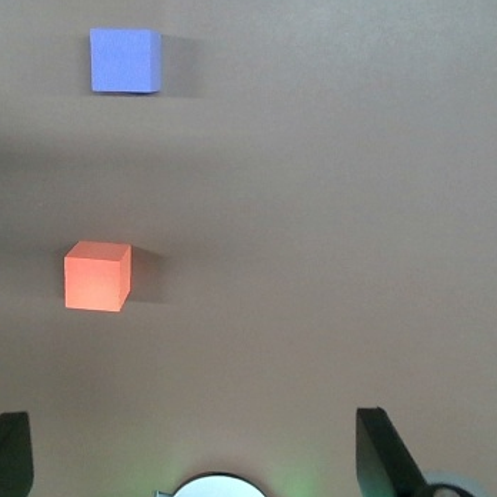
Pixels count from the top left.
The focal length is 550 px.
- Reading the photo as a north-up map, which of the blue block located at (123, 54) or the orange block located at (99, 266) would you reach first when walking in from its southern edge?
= the orange block
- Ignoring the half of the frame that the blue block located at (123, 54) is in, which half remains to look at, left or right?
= right
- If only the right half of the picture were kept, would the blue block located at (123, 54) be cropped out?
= yes
